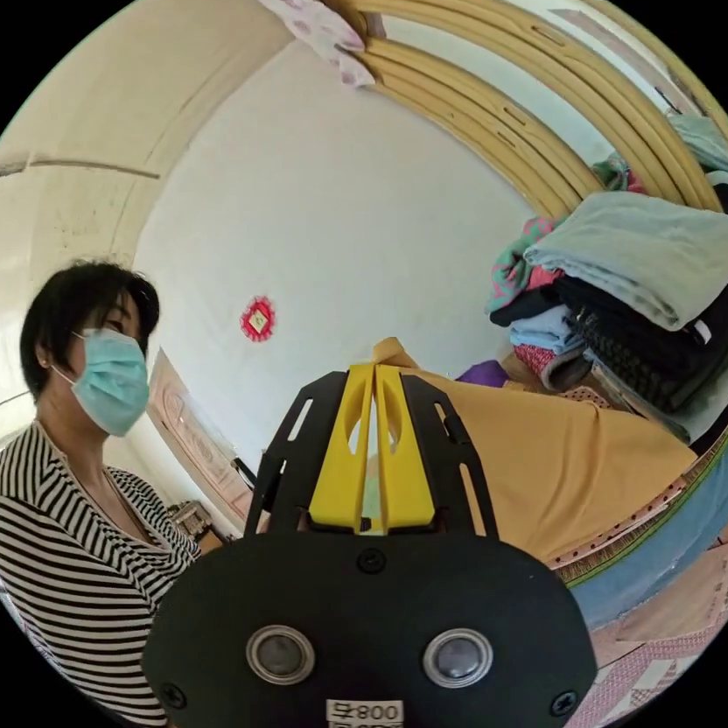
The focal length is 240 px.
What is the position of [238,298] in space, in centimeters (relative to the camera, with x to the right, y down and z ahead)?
(-88.5, -46.0, 156.8)

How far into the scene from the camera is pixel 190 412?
2055mm

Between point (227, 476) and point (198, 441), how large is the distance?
494 millimetres

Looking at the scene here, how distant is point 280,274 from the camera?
1.438 metres

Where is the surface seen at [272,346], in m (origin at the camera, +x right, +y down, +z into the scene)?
(-0.613, -0.116, 1.574)

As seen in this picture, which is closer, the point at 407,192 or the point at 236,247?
the point at 407,192

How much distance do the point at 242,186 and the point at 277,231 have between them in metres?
0.515

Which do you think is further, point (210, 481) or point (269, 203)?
point (210, 481)

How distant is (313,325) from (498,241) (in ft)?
3.790

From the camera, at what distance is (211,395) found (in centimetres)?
186.8

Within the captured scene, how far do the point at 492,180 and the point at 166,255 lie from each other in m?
2.573

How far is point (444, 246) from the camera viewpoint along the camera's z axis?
1162 mm

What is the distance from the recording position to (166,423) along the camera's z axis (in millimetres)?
2264

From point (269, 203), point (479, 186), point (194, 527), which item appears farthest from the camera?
point (194, 527)

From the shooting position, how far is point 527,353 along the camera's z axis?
0.830 metres

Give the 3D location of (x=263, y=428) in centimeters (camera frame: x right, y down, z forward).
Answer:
(-77.2, 48.6, 175.2)

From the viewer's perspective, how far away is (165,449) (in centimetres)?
209.2

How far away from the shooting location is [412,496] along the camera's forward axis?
6.1cm

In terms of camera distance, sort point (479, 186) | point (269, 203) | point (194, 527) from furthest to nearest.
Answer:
point (194, 527) → point (269, 203) → point (479, 186)

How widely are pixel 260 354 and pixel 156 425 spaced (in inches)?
74.91

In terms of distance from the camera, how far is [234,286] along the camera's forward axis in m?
1.553

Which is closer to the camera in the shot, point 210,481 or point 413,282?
point 413,282

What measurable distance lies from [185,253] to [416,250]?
1.848 metres
